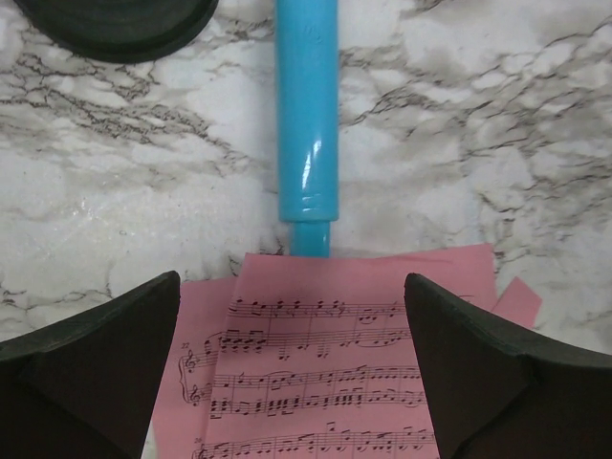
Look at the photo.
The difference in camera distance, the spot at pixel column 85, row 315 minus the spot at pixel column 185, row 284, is -10.5 cm.
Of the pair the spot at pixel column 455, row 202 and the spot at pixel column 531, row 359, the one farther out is the spot at pixel column 455, row 202.
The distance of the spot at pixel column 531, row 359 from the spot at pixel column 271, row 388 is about 15.9 cm.
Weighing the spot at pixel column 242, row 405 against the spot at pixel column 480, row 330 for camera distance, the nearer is the spot at pixel column 480, row 330.
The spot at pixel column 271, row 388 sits 20.0 cm from the camera.
